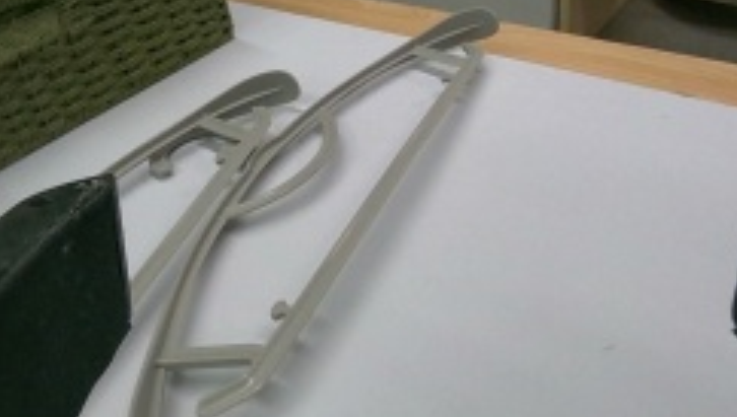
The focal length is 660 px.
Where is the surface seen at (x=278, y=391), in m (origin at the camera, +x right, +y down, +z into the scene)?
(-0.039, 0.080, 0.297)

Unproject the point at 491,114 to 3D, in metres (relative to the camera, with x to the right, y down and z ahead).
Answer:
(0.084, -0.065, 0.448)

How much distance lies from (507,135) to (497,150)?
0.02 meters

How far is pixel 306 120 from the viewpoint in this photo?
1.474 ft

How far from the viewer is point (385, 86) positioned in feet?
1.61

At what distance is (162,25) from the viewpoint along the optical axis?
53.0 cm

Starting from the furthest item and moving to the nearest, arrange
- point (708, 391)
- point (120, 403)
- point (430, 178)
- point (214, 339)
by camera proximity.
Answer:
1. point (430, 178)
2. point (214, 339)
3. point (120, 403)
4. point (708, 391)

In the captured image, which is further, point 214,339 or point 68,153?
point 68,153

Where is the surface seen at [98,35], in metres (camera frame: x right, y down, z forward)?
(-0.204, -0.131, 0.490)

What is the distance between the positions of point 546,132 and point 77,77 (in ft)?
1.12

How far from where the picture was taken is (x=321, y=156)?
41.0 cm

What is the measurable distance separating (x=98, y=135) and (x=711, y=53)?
1556 millimetres

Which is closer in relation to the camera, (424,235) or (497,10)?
(424,235)

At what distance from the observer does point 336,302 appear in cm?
33.2

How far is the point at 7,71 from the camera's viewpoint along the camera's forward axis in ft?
1.47

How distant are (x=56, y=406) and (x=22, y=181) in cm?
42.7

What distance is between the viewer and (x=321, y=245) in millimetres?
366

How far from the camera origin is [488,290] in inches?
12.90

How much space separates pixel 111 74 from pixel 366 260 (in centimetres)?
28.4

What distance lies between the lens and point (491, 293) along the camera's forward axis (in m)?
0.33

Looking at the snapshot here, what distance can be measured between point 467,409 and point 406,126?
218 mm

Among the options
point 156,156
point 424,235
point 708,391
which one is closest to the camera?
point 708,391

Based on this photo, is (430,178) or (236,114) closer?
(430,178)
